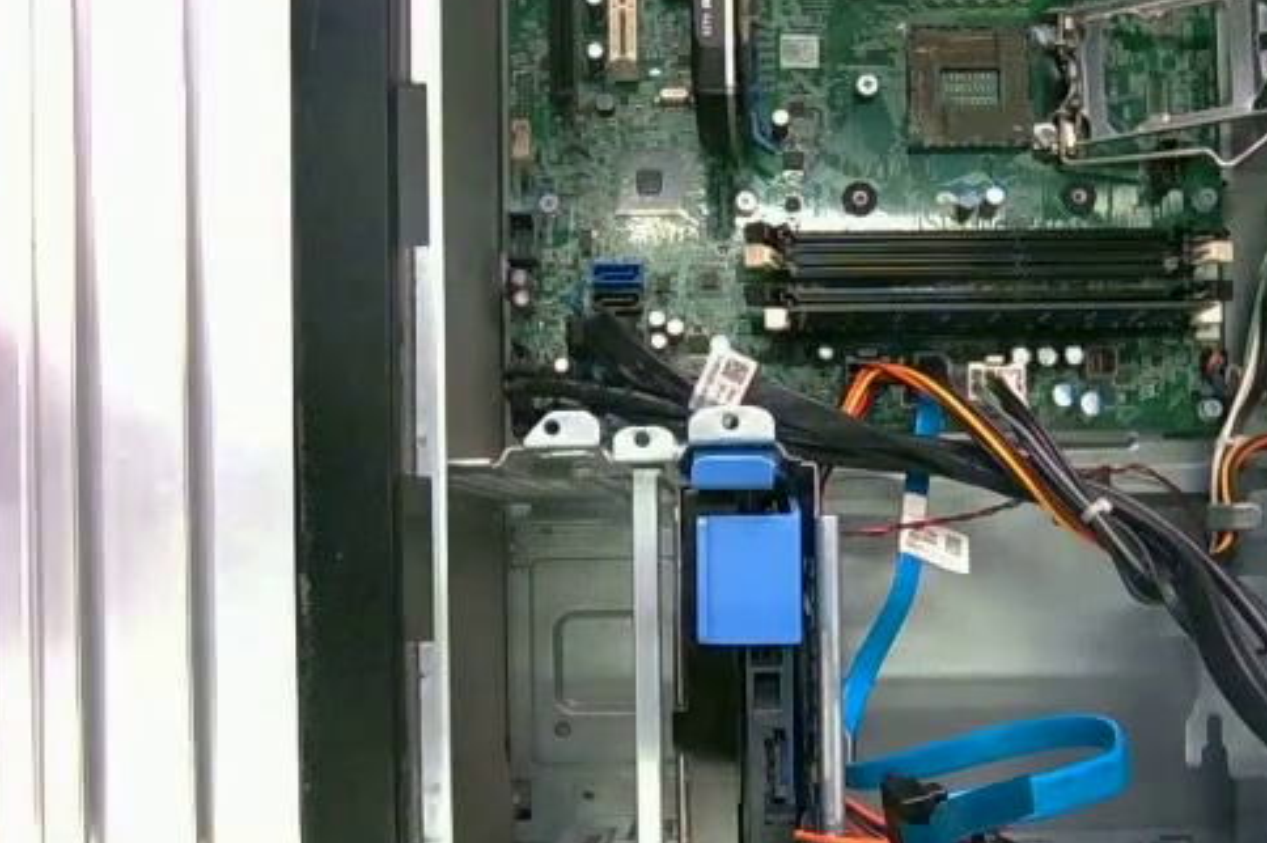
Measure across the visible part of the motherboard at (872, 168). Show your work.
Real size: about 24.2 cm
Edge pixels: (511, 168), (1221, 168)
Size in pixels = 1221 - 511 = 710 px
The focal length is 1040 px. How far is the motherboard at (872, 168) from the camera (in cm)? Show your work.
Depth = focal length * real size / size in pixels = 1040 * 24.2 / 710 = 35.4 cm
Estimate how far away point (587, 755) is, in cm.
36.4
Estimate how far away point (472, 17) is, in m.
0.31
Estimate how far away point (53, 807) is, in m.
0.37
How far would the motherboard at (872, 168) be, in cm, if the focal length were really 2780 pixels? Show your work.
Depth = focal length * real size / size in pixels = 2780 * 24.2 / 710 = 94.8 cm
